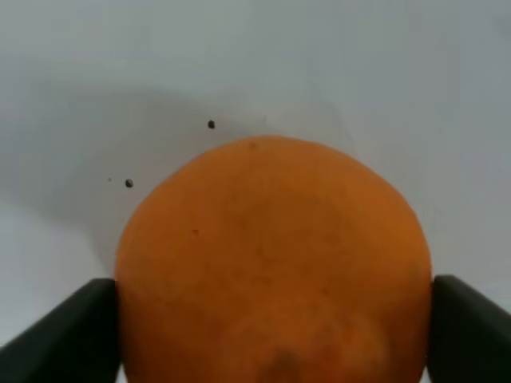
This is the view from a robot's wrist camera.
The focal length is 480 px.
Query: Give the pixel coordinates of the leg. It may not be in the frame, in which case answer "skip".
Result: skip
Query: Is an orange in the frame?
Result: yes
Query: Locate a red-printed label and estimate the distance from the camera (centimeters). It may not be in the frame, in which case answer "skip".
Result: skip
